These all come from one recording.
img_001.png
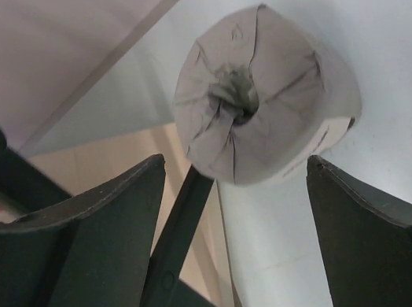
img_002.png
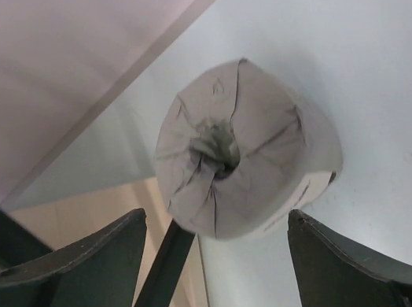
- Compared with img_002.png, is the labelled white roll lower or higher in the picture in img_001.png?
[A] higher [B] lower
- A
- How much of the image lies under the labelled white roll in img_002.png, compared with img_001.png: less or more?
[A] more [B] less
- B
